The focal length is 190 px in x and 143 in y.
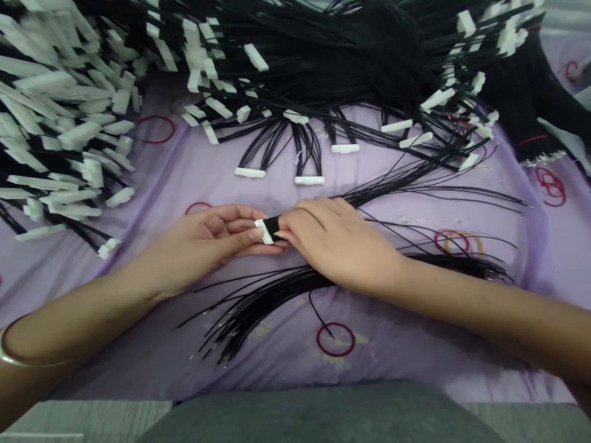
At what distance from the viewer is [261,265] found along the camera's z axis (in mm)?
198

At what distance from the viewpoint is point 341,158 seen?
225 millimetres

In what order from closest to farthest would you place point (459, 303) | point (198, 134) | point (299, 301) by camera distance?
1. point (459, 303)
2. point (299, 301)
3. point (198, 134)

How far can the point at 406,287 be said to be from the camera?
5.62 inches

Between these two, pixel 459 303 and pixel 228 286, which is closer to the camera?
pixel 459 303

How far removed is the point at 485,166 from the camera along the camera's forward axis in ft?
0.761

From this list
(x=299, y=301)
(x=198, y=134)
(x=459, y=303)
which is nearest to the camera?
(x=459, y=303)

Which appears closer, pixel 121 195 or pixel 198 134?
pixel 121 195

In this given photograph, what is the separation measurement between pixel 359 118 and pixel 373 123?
1.9 centimetres

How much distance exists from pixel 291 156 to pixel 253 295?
20.0cm

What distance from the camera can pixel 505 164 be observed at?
22.9 centimetres

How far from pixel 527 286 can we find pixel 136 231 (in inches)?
16.34

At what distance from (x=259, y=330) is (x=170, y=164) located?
244mm

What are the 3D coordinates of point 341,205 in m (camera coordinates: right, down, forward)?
(0.041, -0.020, 0.171)

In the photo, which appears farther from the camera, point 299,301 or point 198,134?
point 198,134

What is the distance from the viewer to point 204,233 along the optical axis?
0.157 m

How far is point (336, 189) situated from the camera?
0.216m

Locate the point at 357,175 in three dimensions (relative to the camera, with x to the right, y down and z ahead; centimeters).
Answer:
(7.1, -7.0, 22.1)

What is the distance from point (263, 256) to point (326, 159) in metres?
0.160

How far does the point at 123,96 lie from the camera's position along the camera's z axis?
19.3cm

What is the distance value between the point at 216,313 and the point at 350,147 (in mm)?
273

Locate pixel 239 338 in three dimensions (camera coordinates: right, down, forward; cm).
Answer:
(-5.2, 14.4, 18.1)

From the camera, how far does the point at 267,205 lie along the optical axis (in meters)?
0.213
